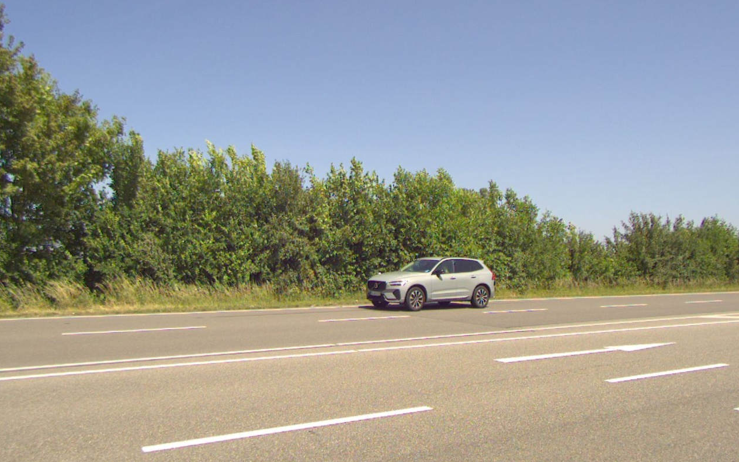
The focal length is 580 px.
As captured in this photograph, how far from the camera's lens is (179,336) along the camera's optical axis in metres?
10.1

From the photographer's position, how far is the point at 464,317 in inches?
581

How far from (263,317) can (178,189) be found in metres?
9.26

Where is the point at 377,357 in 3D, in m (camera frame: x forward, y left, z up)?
(8.65, -0.11, -1.83)

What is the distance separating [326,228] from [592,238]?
19.6 m

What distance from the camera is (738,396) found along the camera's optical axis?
698 cm

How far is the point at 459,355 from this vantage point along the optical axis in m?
9.06

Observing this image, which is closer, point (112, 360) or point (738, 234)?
point (112, 360)

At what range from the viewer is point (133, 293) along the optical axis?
17.3 meters

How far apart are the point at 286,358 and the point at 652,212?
35.9 m

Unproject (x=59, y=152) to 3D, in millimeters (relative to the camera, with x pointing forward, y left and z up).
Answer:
(17241, 9659, 2378)

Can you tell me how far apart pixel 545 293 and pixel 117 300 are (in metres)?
17.4

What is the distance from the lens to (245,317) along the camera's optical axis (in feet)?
44.3

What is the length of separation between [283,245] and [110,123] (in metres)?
8.01

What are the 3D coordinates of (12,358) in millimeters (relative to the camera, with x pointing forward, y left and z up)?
(7672, 5083, -1742)

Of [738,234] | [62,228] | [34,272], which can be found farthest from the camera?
[738,234]

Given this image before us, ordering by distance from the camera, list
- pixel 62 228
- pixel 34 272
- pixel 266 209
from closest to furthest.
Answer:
pixel 34 272 → pixel 62 228 → pixel 266 209

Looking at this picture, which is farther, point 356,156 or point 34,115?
point 356,156

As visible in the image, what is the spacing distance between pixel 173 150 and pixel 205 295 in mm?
6542

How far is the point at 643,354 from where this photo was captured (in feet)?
31.1

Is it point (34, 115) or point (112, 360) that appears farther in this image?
point (34, 115)

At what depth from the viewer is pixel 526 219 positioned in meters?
32.3

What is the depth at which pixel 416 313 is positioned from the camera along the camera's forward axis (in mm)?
15396
